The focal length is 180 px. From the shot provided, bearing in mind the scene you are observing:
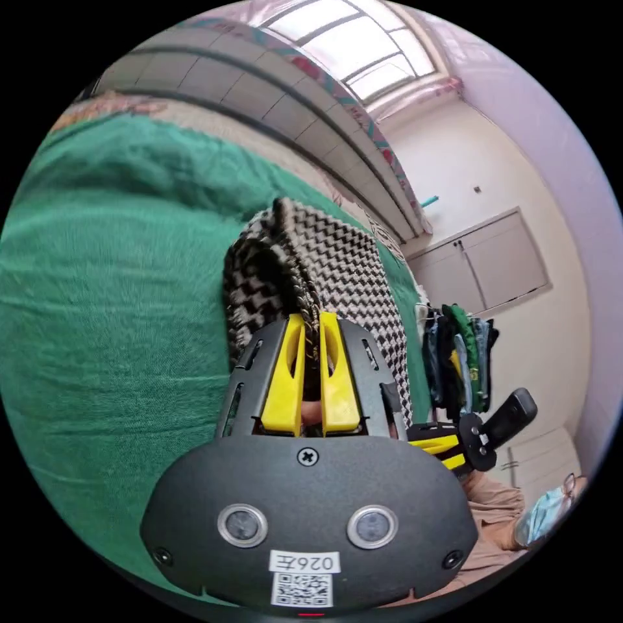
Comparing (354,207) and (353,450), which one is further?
(354,207)

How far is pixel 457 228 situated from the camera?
2063 millimetres

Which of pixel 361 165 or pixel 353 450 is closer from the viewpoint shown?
pixel 353 450

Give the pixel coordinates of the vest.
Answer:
(337, 259)

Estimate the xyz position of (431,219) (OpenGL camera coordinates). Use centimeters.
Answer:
(188.0, 154.1, -230.7)

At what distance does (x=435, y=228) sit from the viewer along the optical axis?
2.306 meters

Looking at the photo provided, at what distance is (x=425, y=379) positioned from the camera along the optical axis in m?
0.783

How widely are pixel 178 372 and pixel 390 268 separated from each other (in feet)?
2.820

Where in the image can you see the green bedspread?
(97,292)

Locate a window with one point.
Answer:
[363, 45]

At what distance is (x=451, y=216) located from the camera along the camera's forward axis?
2087 mm

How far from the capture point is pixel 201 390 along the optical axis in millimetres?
149

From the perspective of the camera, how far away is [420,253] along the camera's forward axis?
99.66 inches

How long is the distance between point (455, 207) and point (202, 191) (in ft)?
10.892

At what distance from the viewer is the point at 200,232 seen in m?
0.207

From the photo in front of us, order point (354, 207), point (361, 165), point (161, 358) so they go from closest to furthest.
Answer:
point (161, 358) → point (354, 207) → point (361, 165)

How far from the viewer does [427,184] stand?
218.2 centimetres

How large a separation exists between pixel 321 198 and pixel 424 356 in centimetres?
87.7

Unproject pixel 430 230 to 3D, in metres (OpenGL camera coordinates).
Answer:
(1.831, 1.345, -2.334)

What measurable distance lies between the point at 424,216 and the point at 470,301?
4.583ft
